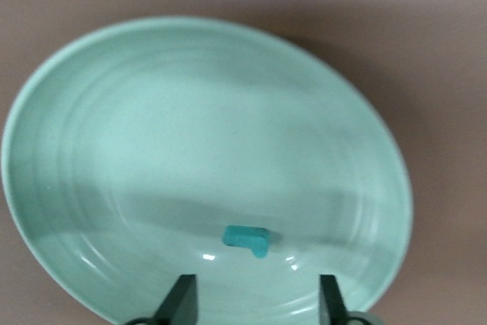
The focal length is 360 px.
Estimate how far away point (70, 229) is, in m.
0.197
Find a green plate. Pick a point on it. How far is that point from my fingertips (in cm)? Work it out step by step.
Where the fingertips would meet: pixel (257, 292), depth: about 16.4 cm
Green plate: pixel (161, 133), depth: about 17.6 cm
Ahead = object depth - fingertip depth = 17.6 - 16.4 = 1.2 cm
Right of the fingertips: about -4.8 cm
Down from the fingertips: about -7.4 cm
Straight-line distance = sqrt(ahead^2 + right^2 + down^2) = sqrt(1.2^2 + (-4.8)^2 + (-7.4)^2) = 8.9 cm
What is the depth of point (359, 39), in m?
0.153
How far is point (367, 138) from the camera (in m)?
0.155
